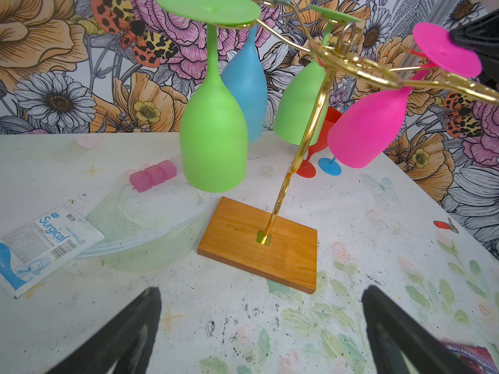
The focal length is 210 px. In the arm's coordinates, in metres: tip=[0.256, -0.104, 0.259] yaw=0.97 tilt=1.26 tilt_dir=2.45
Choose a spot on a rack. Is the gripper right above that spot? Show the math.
Rack: at (318, 106)
Where the gripper would land: (213, 368)
Error right in the picture ≈ 0.061 m
Error up in the picture ≈ 0.184 m
Picture right, in the arm's axes = (cos(yaw), sin(yaw)) = (cos(0.97), sin(0.97)) = (0.565, 0.825)
Picture up, in the arm's axes = (-sin(yaw), cos(yaw)) = (-0.825, 0.565)
Move = error right × picture right + error up × picture up = 0.061 × (0.565, 0.825) + 0.184 × (-0.825, 0.565) = (-0.117, 0.154) m
Target = tip + move = (0.256, -0.104) + (-0.117, 0.154) = (0.139, 0.050) m
Distance to move = √((-0.117)² + 0.154²) = 0.193 m
Lined up (within 0.02 m)? 0.193 ≥ 0.02, so no
